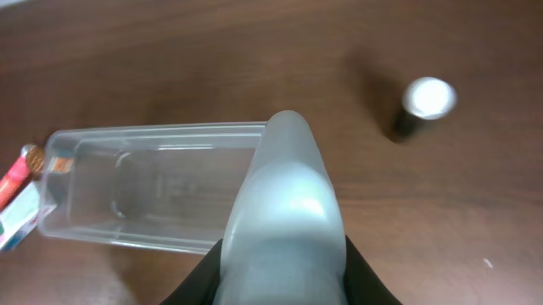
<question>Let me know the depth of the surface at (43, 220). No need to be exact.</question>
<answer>~13 in</answer>
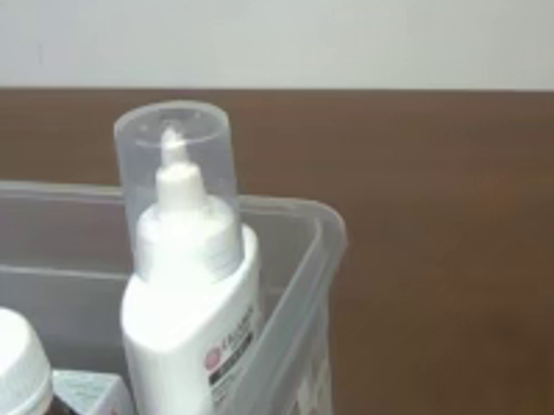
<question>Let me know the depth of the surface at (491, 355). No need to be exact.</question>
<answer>~15 in</answer>
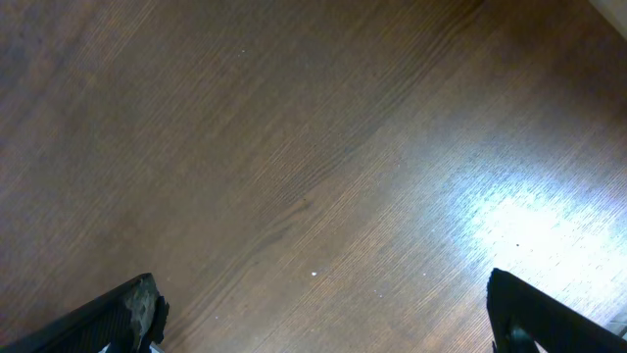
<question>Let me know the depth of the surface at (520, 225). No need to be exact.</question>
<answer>~15 in</answer>
